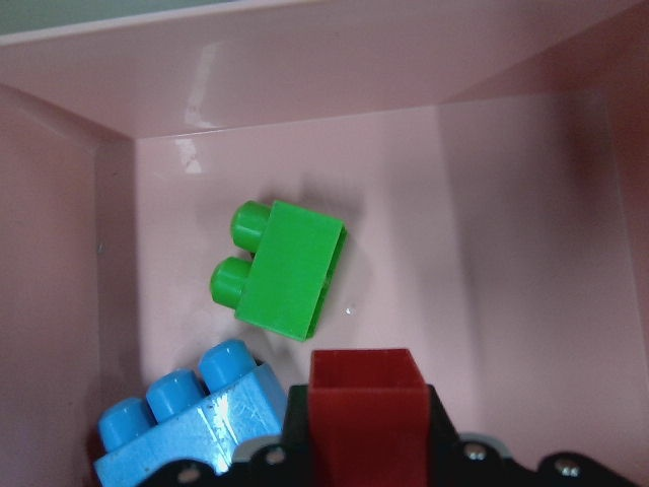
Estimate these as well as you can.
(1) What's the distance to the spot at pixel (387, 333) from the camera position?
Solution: 262 millimetres.
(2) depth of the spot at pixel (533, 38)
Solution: That's 213 millimetres.
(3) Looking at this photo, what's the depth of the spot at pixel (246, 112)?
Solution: 265 millimetres, roughly.
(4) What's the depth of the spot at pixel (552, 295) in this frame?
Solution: Estimated at 256 millimetres.
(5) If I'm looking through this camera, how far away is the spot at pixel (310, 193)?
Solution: 275 millimetres, roughly.
